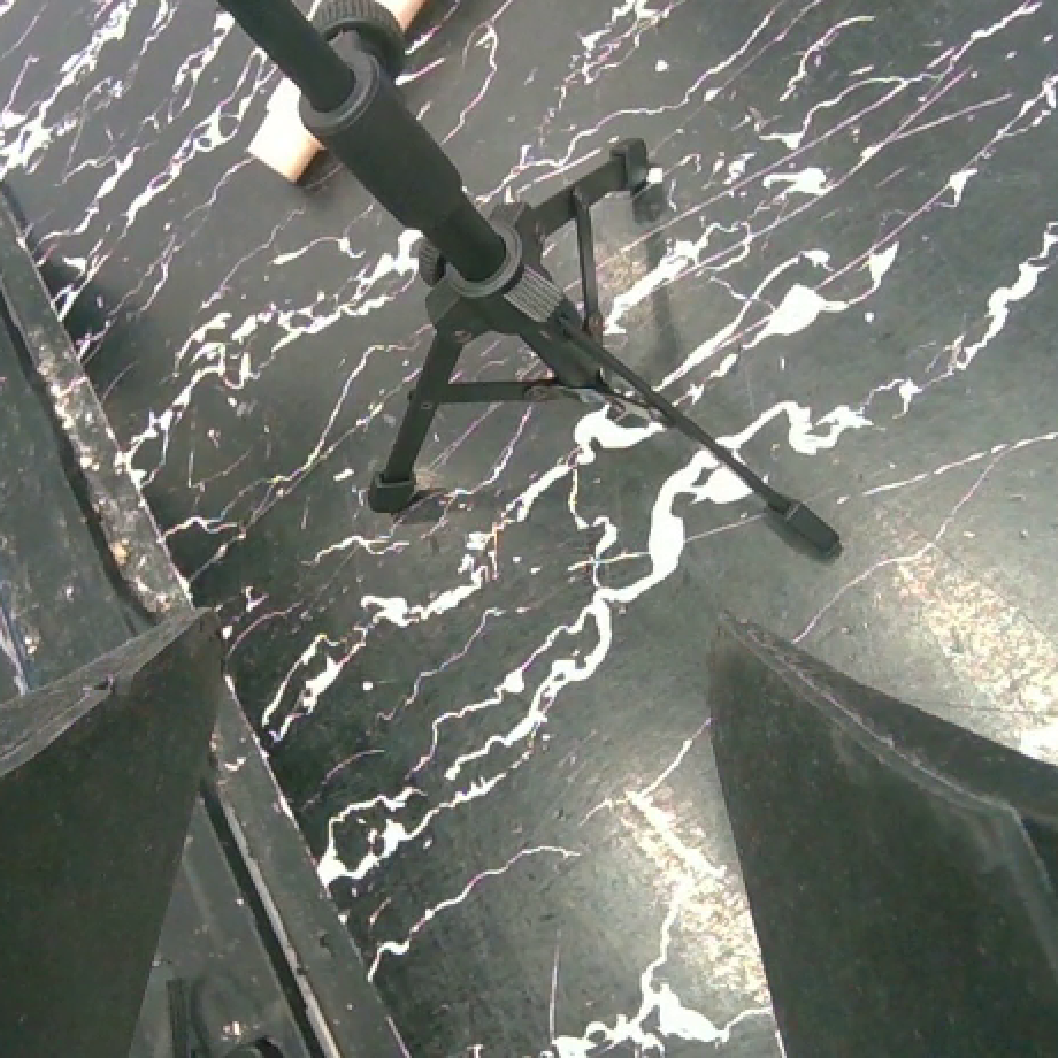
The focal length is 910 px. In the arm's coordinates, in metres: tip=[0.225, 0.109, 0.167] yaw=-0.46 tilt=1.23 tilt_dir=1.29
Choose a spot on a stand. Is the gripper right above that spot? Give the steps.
Stand: at (484, 274)
Where the gripper would land: (685, 720)
Error right in the picture ≈ -0.021 m
Error up in the picture ≈ 0.106 m
Picture right, in the arm's axes = (cos(yaw), sin(yaw)) = (cos(-0.46), sin(-0.46)) = (0.896, -0.444)
Picture up, in the arm's axes = (-sin(yaw), cos(yaw)) = (0.444, 0.896)
Move = error right × picture right + error up × picture up = -0.021 × (0.896, -0.444) + 0.106 × (0.444, 0.896) = (0.028, 0.104) m
Target = tip + move = (0.225, 0.109) + (0.028, 0.104) = (0.253, 0.213) m
Distance to move = √(0.028² + 0.104²) = 0.108 m
Lined up (within 0.02 m)? 0.108 ≥ 0.02, so no
